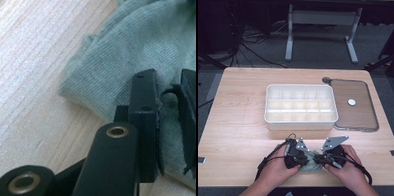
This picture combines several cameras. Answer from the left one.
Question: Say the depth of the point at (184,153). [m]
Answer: 0.087 meters.

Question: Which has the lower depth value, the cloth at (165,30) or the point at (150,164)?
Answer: The point at (150,164).

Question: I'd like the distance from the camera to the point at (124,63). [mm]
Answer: 100 millimeters.

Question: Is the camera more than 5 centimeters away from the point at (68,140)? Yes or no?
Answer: Yes.

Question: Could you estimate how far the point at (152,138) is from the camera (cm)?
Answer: 7.7 centimeters.

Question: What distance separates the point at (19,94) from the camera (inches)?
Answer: 4.7 inches.

